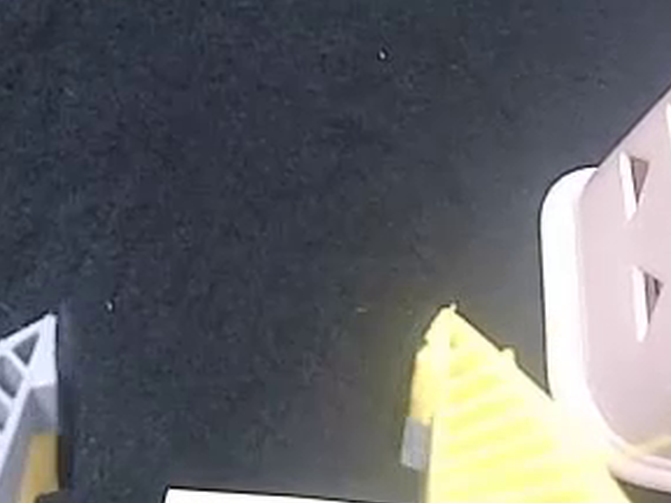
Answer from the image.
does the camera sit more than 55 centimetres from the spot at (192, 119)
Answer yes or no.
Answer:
No
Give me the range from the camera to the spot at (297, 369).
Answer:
The spot at (297, 369) sits about 20.8 centimetres away.
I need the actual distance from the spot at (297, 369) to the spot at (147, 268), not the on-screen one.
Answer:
Somewhere around 3.5 centimetres.
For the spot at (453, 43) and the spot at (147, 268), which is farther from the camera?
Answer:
Probably the spot at (453, 43).
